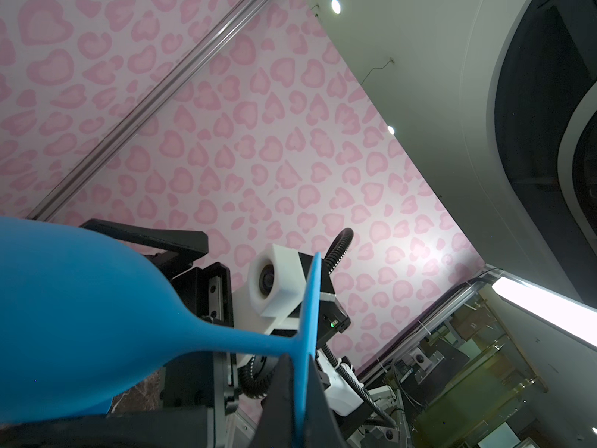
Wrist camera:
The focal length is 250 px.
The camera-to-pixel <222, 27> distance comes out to 0.645 m.
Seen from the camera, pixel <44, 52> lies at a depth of 0.394 m.
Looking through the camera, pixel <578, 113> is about 1.390 m away.
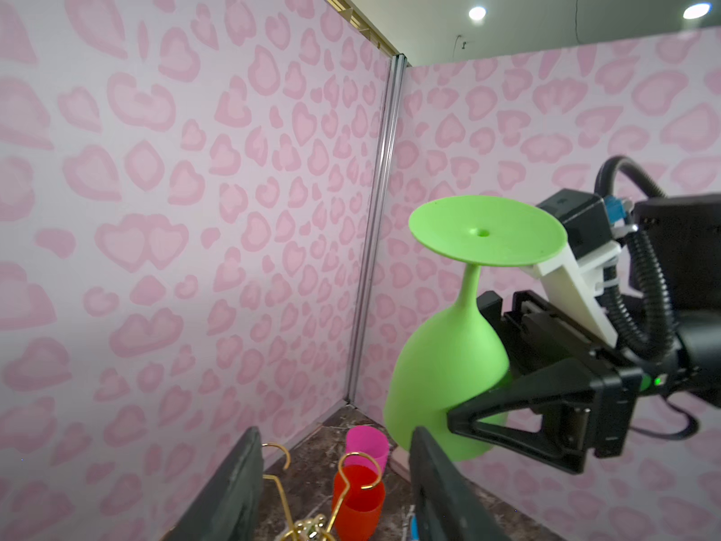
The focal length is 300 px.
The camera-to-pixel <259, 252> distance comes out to 0.587 m.
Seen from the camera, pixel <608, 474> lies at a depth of 0.706 m.
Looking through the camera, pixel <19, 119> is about 0.282 m away.
